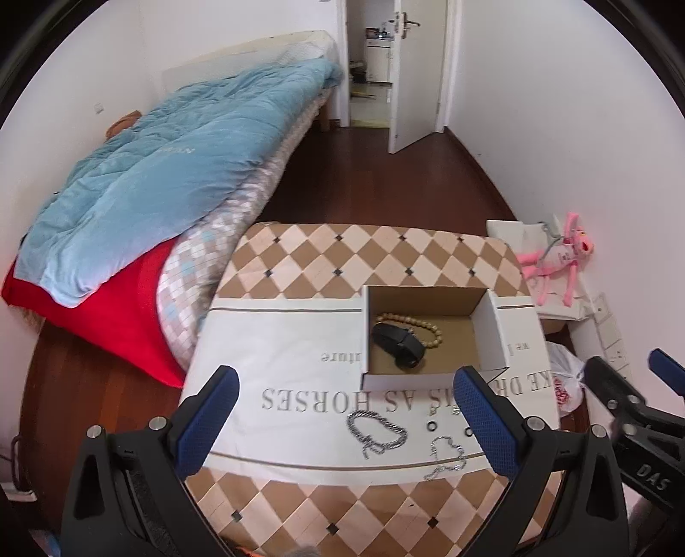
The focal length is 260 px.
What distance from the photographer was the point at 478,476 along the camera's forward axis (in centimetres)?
24.3

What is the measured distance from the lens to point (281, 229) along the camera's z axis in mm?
514

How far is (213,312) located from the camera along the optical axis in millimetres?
399

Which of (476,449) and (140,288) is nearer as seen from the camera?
(476,449)

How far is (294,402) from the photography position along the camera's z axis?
317 mm

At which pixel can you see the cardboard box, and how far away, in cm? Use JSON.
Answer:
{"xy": [492, 330], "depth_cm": 31.1}

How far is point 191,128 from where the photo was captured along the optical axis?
2.735ft

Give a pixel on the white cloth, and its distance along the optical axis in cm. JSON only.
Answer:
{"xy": [278, 343], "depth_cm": 36.8}

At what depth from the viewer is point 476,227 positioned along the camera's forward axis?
3.975 ft

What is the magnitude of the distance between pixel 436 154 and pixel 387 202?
0.83m

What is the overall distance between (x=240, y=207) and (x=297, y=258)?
24.5 centimetres

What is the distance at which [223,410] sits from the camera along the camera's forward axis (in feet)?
0.30

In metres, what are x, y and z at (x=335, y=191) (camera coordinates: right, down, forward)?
(-0.049, -0.548, 1.375)

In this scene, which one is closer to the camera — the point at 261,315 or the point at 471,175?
the point at 261,315

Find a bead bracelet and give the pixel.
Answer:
[428,327]

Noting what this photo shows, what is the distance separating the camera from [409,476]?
25.5cm

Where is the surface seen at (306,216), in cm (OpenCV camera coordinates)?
(-18.7, -36.8, 125.2)

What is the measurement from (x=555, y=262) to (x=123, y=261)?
3.941 ft

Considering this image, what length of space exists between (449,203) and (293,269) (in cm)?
118.6

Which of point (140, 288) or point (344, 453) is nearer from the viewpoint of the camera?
point (344, 453)

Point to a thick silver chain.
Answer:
[377, 432]
